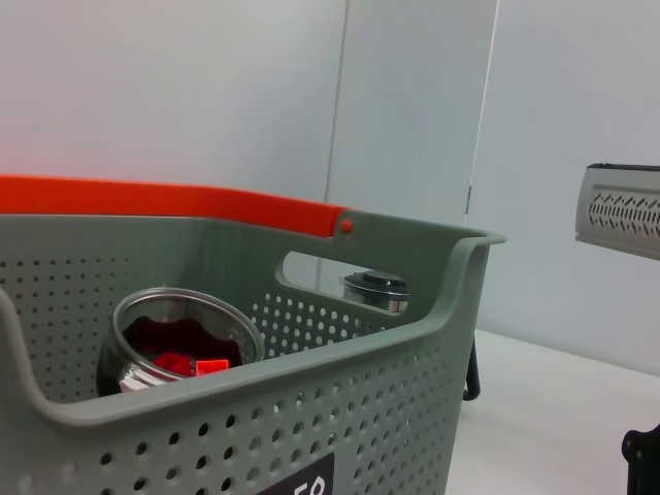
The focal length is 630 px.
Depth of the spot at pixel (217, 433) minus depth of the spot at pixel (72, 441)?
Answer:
Relative to the spot at pixel (72, 441), the spot at pixel (217, 433) is further back by 1.4 inches.
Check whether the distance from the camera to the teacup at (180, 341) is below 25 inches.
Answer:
yes
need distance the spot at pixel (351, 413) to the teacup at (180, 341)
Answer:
The estimated distance from the teacup at (180, 341) to the spot at pixel (351, 413) is 5.3 inches.
